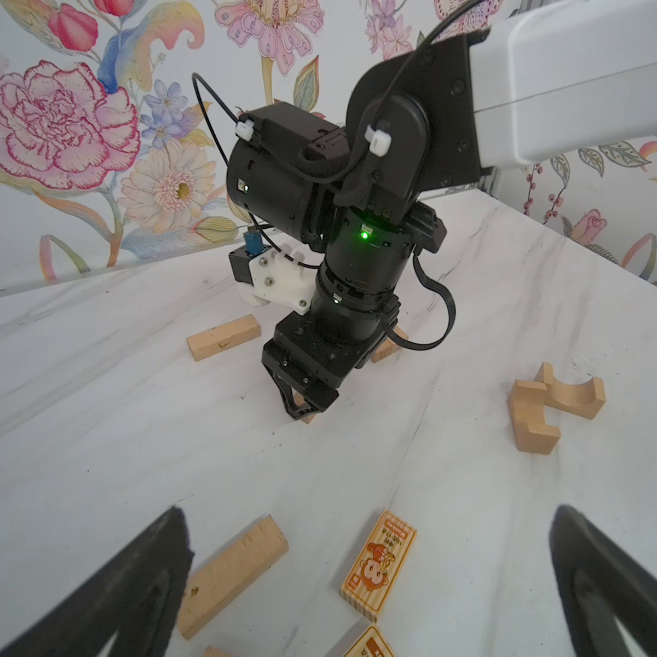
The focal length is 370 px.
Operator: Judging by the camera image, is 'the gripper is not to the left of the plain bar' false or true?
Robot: true
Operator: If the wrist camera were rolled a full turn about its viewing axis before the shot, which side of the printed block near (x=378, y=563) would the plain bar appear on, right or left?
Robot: left
